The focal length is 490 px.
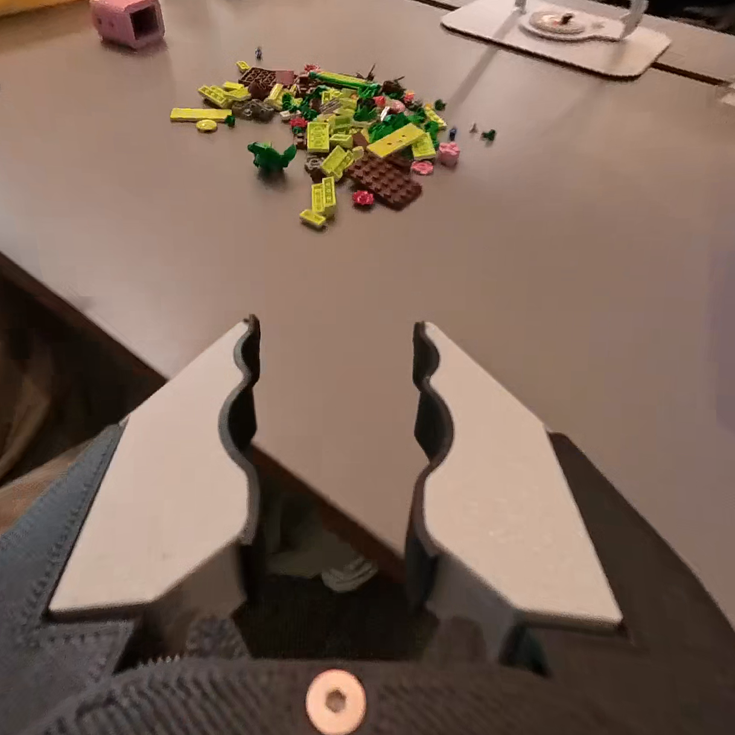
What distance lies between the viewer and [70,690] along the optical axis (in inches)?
2.06

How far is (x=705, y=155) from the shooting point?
41.1 centimetres

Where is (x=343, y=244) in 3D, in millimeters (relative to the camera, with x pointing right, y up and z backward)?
(-17, 78, -303)

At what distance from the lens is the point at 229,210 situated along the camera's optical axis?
0.314m

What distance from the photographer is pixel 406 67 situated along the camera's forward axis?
0.480 metres

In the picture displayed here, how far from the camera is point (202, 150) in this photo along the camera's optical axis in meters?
0.357

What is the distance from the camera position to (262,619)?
80.1 cm

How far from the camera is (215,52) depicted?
1.536ft

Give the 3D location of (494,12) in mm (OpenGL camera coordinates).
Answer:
(149, 427, -592)

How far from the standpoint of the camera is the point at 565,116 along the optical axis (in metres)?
0.438

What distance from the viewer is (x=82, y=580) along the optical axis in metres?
0.063

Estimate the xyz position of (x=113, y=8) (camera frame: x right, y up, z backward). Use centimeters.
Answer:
(-23.6, 33.2, -43.3)
